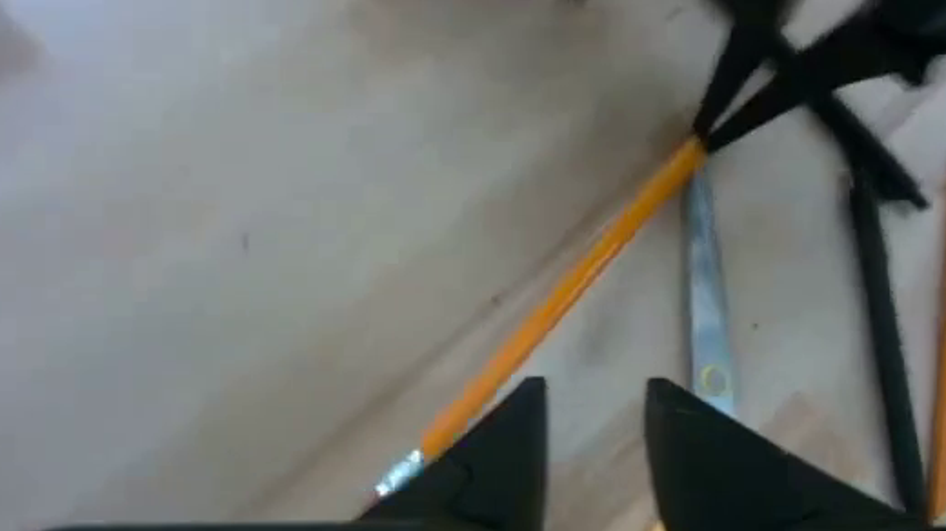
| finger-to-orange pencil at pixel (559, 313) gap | 9.3 centimeters. |
